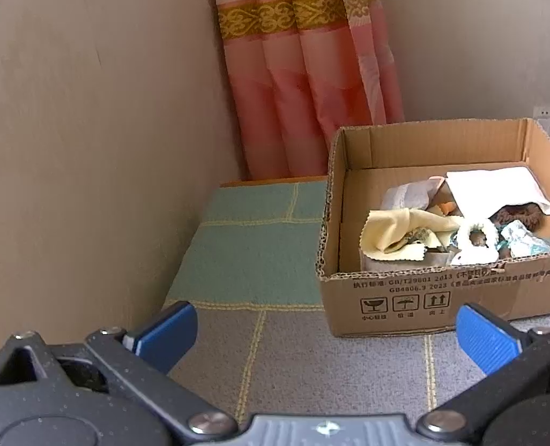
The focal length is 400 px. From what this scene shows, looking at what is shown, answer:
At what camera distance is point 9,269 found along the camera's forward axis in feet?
0.753

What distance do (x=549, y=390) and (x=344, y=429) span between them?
5.9 cm

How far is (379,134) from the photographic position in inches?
18.10

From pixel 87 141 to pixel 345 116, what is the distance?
20.92 inches

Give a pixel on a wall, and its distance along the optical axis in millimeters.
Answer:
[37, 146], 263 millimeters

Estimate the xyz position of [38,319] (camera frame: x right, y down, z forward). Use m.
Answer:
(-0.175, 0.071, 0.250)

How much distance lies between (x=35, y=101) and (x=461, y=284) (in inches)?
13.71

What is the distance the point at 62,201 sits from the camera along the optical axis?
0.292m

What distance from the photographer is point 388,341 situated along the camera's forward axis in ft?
1.018

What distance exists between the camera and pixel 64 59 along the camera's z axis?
0.942 feet

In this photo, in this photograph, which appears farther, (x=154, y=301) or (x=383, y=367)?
(x=154, y=301)

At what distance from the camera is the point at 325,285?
282 millimetres

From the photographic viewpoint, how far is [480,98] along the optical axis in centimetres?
104.1

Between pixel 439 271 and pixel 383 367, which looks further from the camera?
pixel 383 367

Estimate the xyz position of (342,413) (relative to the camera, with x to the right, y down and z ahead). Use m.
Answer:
(0.047, 0.143, 0.272)

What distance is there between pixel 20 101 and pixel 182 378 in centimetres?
25.8

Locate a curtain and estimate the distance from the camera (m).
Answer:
(300,28), 0.638 m

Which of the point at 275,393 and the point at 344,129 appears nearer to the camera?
the point at 275,393

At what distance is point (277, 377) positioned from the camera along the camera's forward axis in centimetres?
30.8
